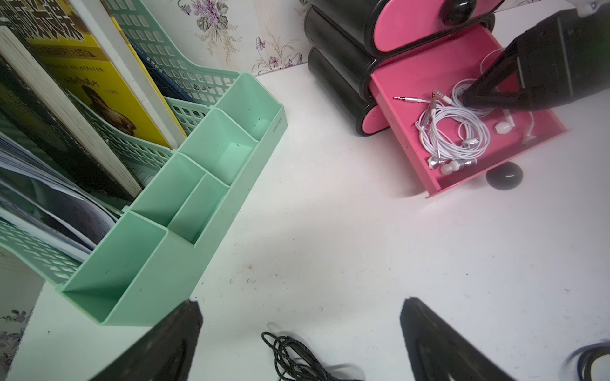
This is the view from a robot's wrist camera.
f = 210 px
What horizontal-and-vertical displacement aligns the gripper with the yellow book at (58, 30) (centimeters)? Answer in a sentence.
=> Slide 26.7 centimeters to the left and 12.7 centimeters up.
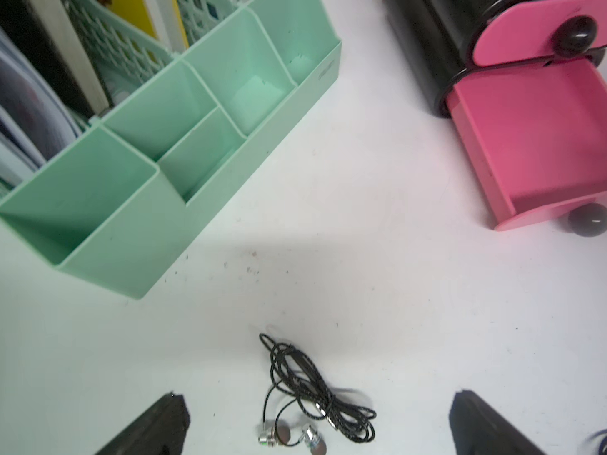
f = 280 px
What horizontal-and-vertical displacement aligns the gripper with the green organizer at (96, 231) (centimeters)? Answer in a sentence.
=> Slide 13.7 centimeters to the left and 1.8 centimeters up.
